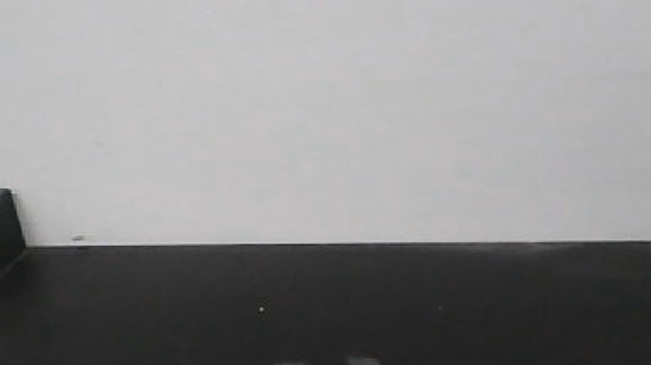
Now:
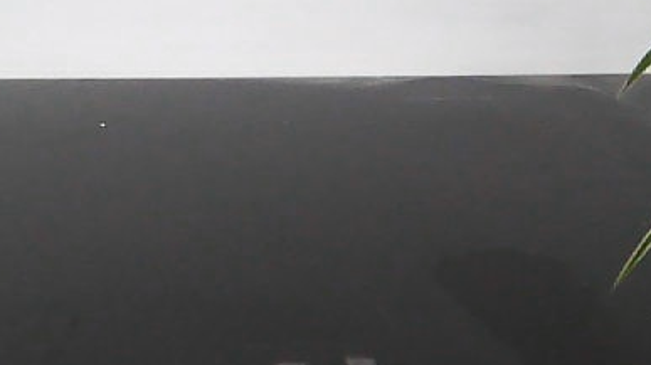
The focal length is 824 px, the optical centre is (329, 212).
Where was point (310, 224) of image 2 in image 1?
out of view
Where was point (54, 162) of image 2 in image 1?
[220, 360]
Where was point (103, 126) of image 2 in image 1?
[263, 311]
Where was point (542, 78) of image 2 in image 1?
out of view
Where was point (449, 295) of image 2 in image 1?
out of view
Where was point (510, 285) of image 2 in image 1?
out of view
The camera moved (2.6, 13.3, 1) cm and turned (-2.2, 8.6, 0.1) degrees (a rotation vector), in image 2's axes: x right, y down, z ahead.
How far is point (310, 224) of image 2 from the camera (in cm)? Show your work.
In image 1: out of view, so can't triangulate
Estimated depth ≈ 55.3 cm
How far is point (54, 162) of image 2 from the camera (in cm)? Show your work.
In image 1: (220, 360)
Lens distortion: small
Corrected for the turn = (220, 360) rotated by (2.2, -8.6, -0.1) degrees = (92, 332)
Shift in y = 332 - 162 = 170 px
Pixels from centre = 332 - 212 = 120 px
Depth = (focal length × move down - pixels from centre × move ahead) / shift = (824 × 13.3 - 120 × 1) / 170 = (10959.2 - 120) / 170 = 10839.2 / 170 = 63.8 cm
